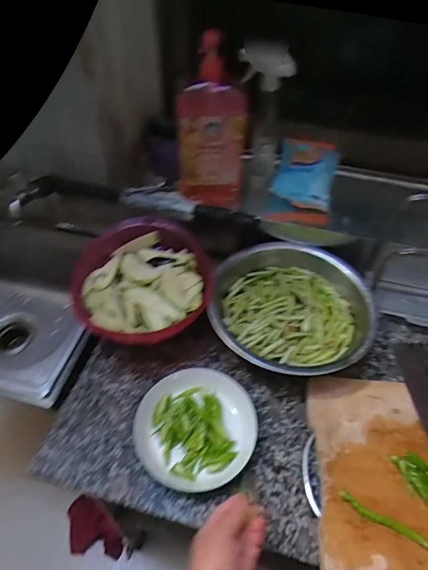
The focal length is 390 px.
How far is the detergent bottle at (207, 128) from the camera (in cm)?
65.9
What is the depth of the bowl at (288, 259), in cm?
68.1
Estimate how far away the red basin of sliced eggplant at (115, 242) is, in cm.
68.5
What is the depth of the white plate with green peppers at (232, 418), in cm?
56.5
